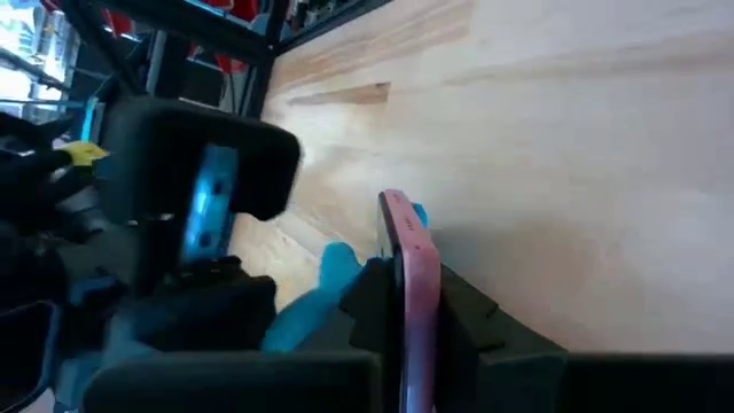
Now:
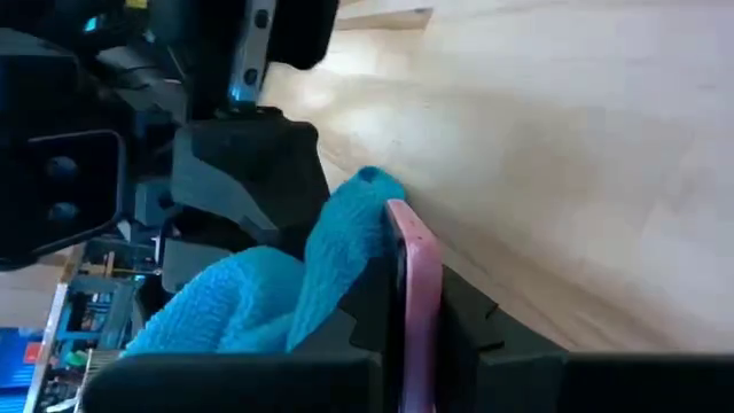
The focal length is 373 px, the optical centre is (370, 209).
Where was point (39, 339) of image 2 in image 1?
out of view
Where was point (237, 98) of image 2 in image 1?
moved
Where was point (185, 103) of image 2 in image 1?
moved
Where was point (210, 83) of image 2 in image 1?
moved
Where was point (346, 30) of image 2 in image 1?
[315, 105]
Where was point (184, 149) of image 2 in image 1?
moved
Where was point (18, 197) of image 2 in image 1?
moved
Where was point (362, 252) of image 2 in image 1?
moved
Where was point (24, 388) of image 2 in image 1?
out of view
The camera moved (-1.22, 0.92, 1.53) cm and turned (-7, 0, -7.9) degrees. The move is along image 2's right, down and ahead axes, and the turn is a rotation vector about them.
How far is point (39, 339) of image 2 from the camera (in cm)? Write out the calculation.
Match in image 1: out of view, so can't triangulate
Estimated depth ≈ 269.6 cm
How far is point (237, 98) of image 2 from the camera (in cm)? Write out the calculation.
Match in image 1: it moved, so can't triangulate
Estimated depth ≈ 14.4 cm
